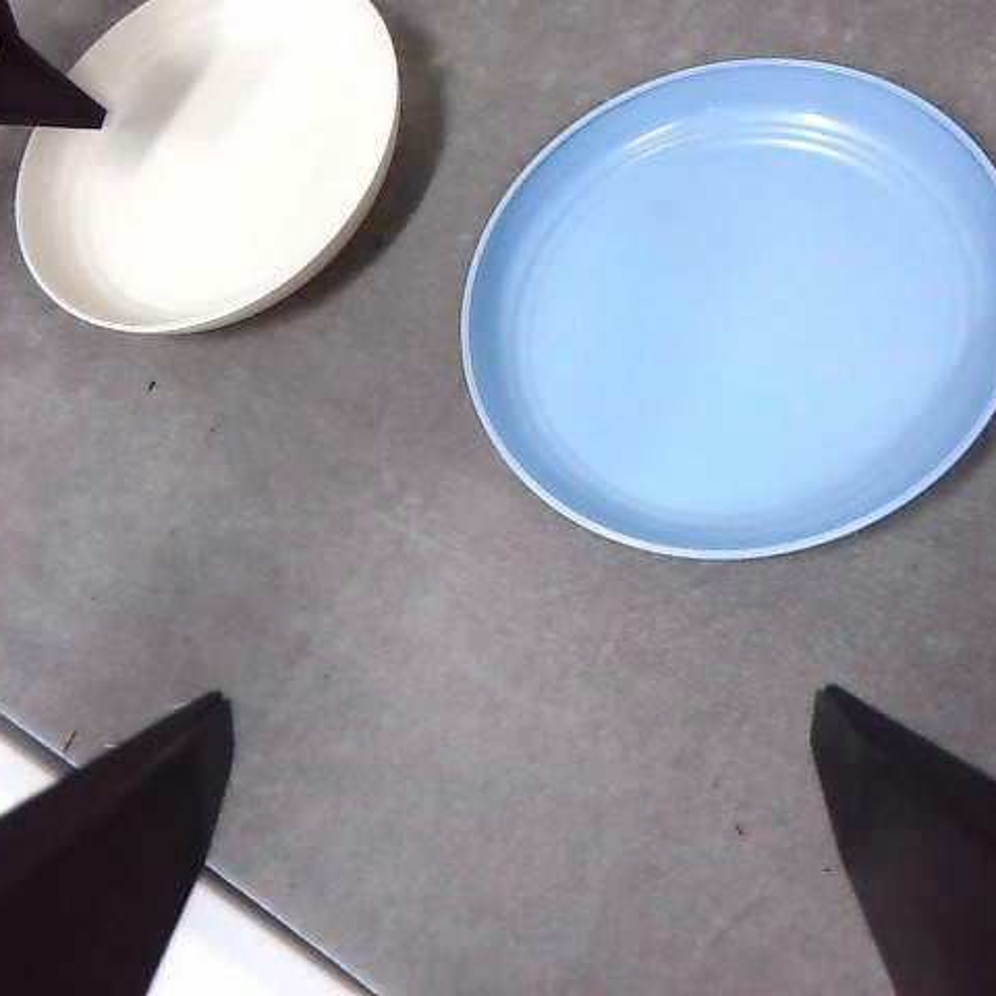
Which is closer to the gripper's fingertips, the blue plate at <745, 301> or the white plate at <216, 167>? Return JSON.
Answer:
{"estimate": "blue plate"}
